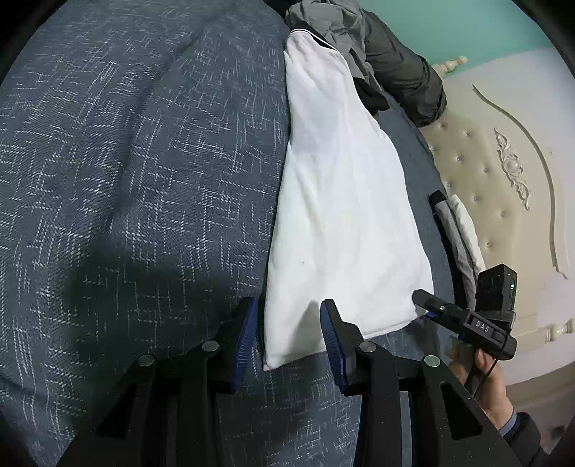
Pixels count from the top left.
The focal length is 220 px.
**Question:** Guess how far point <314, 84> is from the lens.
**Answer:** roughly 7.3 in

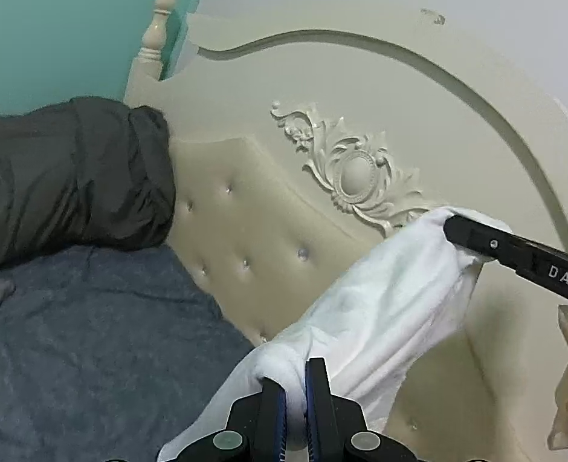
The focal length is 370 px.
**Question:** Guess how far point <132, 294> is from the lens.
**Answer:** roughly 27.4 in

